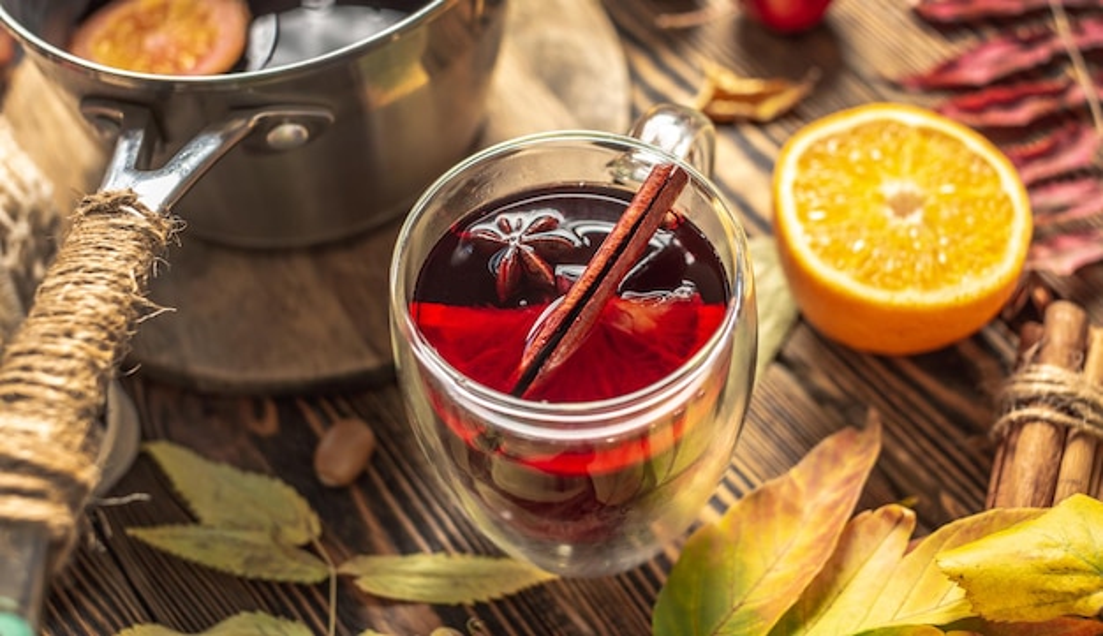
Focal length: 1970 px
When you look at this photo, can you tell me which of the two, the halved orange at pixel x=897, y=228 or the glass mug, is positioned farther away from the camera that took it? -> halved orange
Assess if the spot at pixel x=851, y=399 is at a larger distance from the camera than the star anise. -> yes
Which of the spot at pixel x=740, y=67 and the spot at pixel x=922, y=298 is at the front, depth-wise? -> spot at pixel x=922, y=298
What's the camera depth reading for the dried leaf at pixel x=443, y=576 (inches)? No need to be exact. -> 21
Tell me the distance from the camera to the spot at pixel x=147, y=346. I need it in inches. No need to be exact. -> 23
